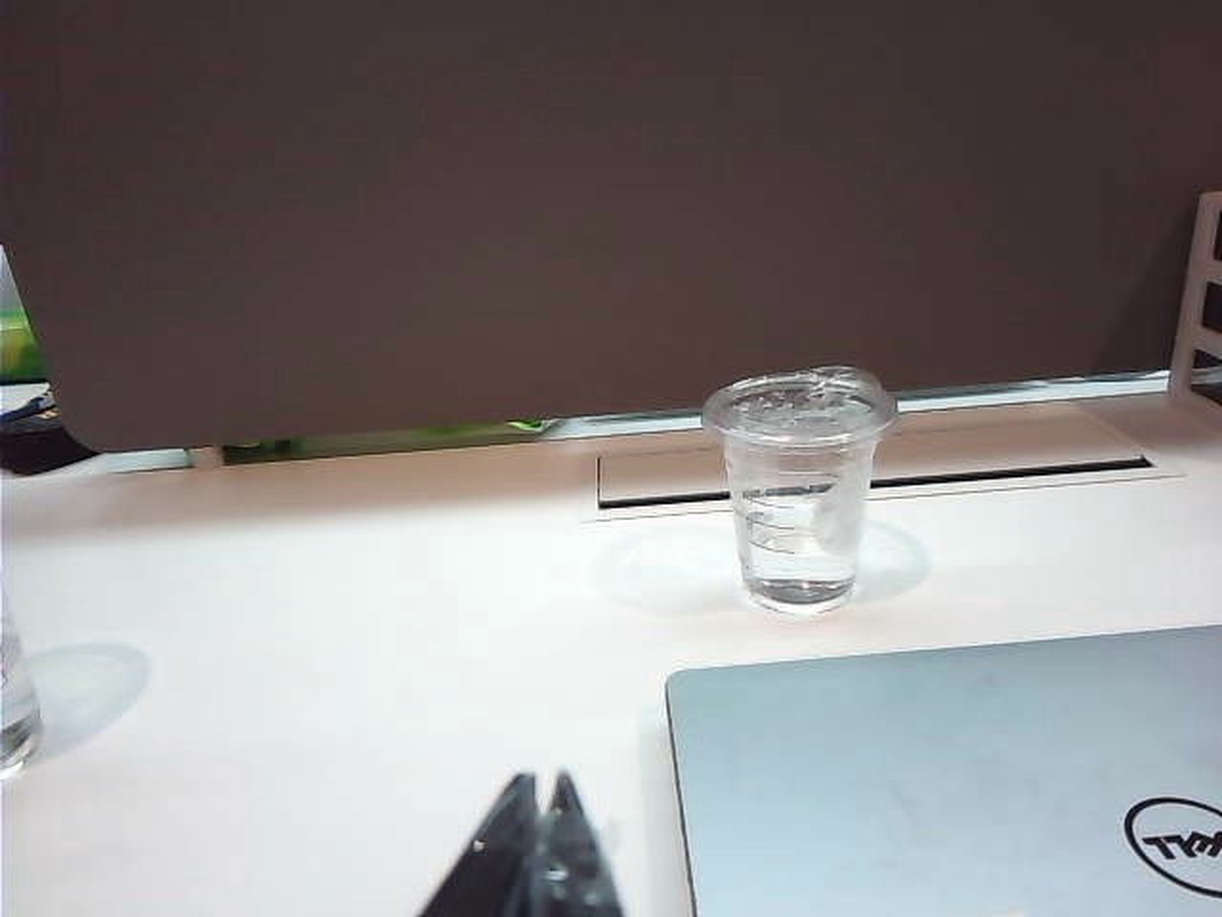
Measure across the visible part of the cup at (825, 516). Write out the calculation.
Actual size ≈ 12.2 cm
Edges: (788, 372), (847, 598)
Size in the image = sqrt((847 - 788)^2 + (598 - 372)^2) = 234 px
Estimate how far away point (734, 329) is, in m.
0.654
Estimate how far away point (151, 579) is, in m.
0.535
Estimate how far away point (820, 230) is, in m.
0.624
